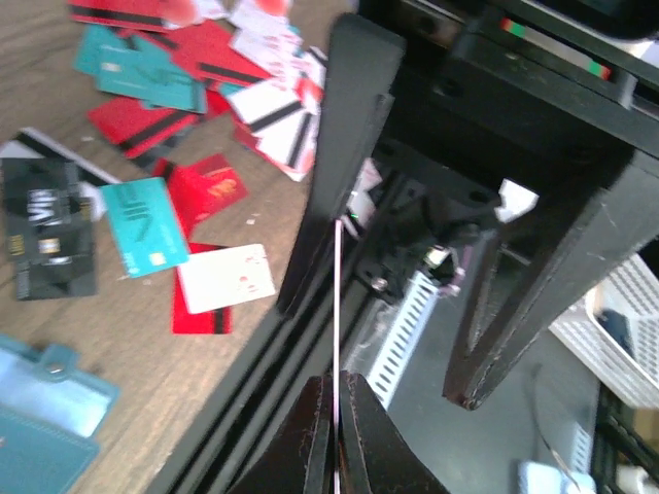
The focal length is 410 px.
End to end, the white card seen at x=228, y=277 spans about 3.4 inches.
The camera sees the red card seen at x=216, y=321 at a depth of 14.6 inches.
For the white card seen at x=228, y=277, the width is 2.1 inches.
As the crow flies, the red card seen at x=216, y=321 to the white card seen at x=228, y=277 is 1.7 inches.
